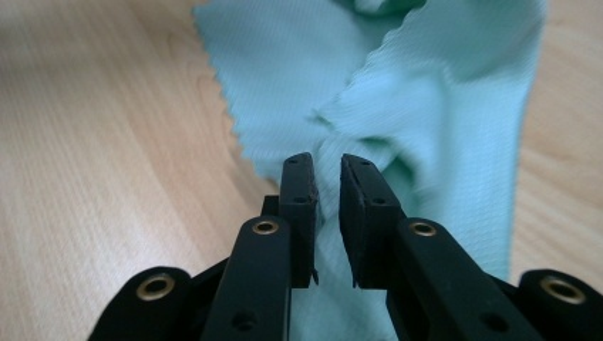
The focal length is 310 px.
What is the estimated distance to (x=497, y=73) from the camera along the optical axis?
169mm

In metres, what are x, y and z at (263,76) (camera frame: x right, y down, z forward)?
(-0.022, -0.055, 0.180)

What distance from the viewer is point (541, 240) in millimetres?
131

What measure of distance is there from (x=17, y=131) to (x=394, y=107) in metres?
0.195

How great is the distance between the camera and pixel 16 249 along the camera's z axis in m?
0.127

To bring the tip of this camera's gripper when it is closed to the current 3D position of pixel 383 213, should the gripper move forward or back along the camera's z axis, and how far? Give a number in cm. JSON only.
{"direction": "back", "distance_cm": 3.8}

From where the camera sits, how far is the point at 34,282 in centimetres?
12.0

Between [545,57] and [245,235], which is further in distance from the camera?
[545,57]

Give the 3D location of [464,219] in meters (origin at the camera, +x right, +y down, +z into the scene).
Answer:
(0.063, 0.019, 0.118)

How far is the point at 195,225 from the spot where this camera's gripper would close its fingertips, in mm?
61

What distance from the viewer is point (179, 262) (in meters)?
0.125

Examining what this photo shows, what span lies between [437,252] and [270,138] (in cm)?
10.8

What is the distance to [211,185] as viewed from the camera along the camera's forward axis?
0.468ft

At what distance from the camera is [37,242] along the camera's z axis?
0.128m

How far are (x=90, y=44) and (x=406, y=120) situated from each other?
196 millimetres

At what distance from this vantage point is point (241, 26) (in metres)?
0.203

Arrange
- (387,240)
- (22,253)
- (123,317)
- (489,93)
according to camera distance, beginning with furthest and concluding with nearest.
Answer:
(489,93)
(22,253)
(387,240)
(123,317)

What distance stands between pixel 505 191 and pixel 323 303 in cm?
10.4

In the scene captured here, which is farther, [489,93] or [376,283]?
[489,93]

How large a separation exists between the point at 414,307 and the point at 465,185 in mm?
84

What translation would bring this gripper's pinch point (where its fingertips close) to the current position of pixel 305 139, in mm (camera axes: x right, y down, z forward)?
(-7, -22, 43)

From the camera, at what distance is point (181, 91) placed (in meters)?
0.172

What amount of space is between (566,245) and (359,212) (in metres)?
0.113

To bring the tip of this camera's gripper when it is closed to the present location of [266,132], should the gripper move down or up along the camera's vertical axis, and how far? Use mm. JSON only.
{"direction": "up", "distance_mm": 26}

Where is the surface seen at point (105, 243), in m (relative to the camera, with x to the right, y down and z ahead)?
(-0.081, 0.031, 0.128)

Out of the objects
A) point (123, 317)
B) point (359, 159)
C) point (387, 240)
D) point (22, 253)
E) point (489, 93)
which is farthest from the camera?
point (489, 93)

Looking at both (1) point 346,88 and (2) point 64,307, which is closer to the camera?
(2) point 64,307
